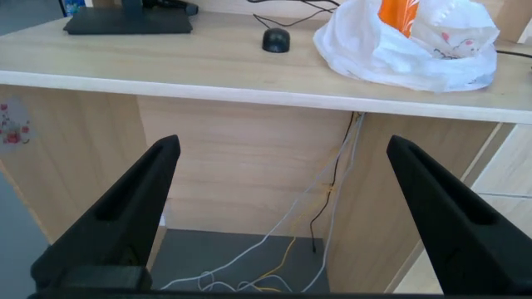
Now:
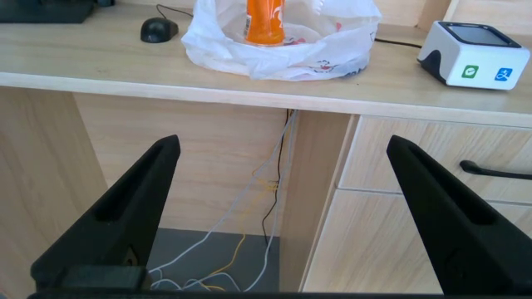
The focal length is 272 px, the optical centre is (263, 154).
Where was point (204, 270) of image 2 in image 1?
[256, 273]
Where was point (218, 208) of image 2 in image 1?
[267, 211]
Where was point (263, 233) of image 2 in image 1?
[311, 236]
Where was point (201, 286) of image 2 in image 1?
[254, 288]
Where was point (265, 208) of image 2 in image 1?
[315, 211]
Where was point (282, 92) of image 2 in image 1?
[442, 103]
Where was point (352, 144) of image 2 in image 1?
[494, 151]
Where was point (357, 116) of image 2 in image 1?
[511, 125]
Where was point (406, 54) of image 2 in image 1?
[512, 62]
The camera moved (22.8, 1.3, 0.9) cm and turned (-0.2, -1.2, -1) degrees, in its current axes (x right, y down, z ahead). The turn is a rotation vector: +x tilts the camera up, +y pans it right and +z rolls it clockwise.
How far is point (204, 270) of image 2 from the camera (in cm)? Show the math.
Match in image 1: (256, 273)
Lens distortion: small
Without the rotation = (256, 273) rotated by (0.2, 1.2, 1) degrees = (260, 272)
Disparity in x = 260 - 204 = 56 px
Pixels from centre = 260 - 263 = -3 px
Depth = (focal length * move right - pixels from centre * move ahead) / disparity = (272 * 22.8 - (-3) * 0.9) / 56 = (6201.6 - (-2.7)) / 56 = 6204.3 / 56 = 110.8 cm
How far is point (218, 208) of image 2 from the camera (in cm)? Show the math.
Match in image 1: (267, 211)
Lens distortion: small
Without the rotation = (267, 211) rotated by (0.2, 1.2, 1) degrees = (272, 210)
Disparity in x = 272 - 218 = 54 px
Pixels from centre = 272 - 263 = 9 px
Depth = (focal length * move right - pixels from centre * move ahead) / disparity = (272 * 22.8 - 9 * 0.9) / 54 = (6201.6 - 8.1) / 54 = 6193.5 / 54 = 114.7 cm
